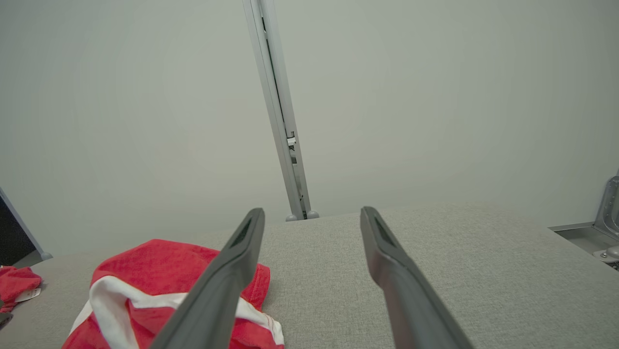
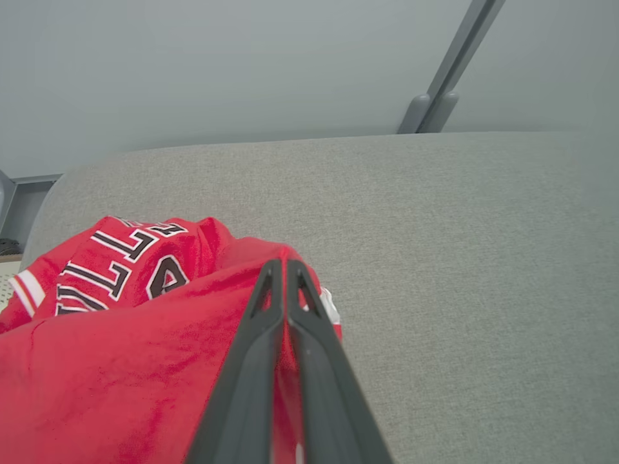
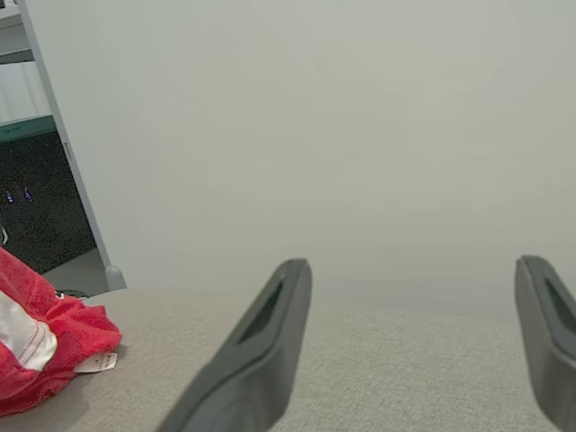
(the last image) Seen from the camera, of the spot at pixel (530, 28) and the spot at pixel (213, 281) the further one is the spot at pixel (213, 281).
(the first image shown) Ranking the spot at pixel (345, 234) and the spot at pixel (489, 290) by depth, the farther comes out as the spot at pixel (345, 234).
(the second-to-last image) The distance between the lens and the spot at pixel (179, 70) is 525 mm.
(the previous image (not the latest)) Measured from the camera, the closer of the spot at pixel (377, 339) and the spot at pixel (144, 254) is the spot at pixel (144, 254).
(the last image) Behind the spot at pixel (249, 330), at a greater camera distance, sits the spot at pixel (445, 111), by 550 mm.
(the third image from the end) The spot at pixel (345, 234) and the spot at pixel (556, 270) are 264 mm apart.
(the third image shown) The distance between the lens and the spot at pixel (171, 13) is 831 mm.
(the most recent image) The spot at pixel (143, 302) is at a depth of 639 mm.
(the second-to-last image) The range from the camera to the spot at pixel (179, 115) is 607 mm.
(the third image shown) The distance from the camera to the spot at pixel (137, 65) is 911 mm.
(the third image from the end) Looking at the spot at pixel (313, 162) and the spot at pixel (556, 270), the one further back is the spot at pixel (313, 162).
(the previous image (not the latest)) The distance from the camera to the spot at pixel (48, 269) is 240 mm.
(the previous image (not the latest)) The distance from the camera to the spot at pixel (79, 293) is 229 mm.
